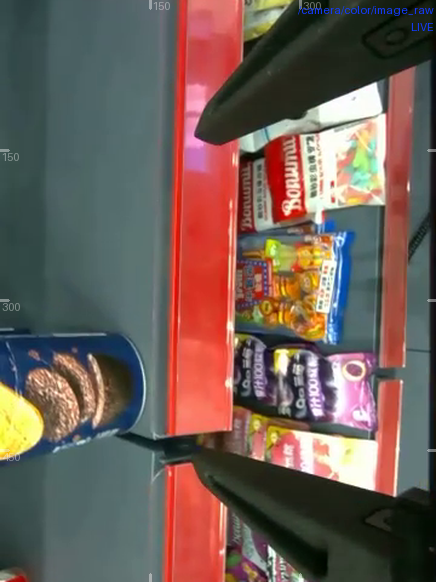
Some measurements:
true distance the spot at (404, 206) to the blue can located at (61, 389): 21in
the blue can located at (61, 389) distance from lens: 8in
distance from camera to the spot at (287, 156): 24in
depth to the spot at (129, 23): 10in
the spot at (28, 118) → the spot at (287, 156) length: 14in
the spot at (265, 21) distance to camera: 26in
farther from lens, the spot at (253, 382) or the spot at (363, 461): the spot at (253, 382)
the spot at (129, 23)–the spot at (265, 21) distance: 20in
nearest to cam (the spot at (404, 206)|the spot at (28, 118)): the spot at (28, 118)
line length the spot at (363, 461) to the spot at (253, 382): 8in
